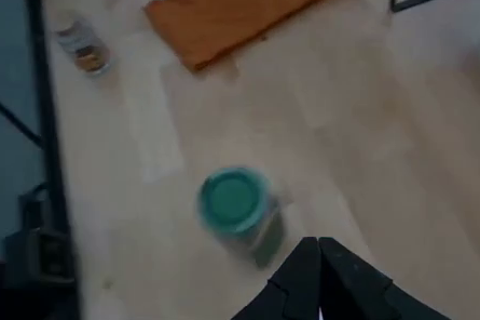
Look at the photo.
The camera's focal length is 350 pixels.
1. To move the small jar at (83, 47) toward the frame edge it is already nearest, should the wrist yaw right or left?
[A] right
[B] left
A
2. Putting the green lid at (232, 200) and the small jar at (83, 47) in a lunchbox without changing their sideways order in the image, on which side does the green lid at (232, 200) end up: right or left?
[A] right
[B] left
A
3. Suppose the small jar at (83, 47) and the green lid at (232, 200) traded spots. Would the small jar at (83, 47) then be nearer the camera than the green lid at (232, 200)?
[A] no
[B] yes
B
